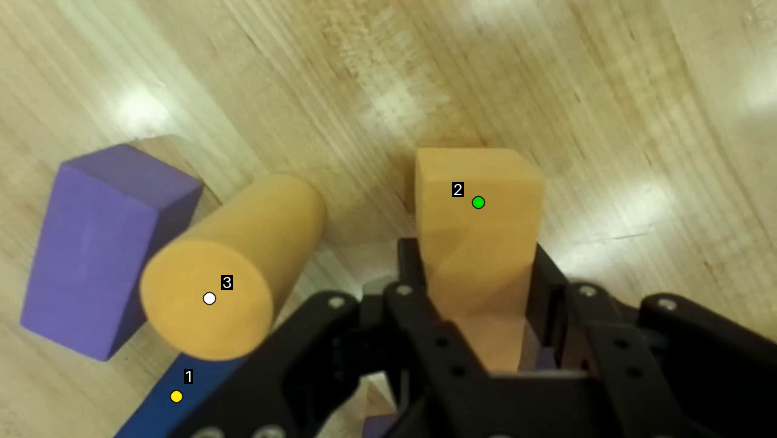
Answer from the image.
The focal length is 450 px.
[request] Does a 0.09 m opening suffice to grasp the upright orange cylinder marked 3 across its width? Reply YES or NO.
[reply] YES
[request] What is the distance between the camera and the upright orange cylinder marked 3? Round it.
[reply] 0.12 m
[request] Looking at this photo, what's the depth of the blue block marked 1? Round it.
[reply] 0.18 m
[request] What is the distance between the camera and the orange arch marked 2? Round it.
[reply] 0.14 m
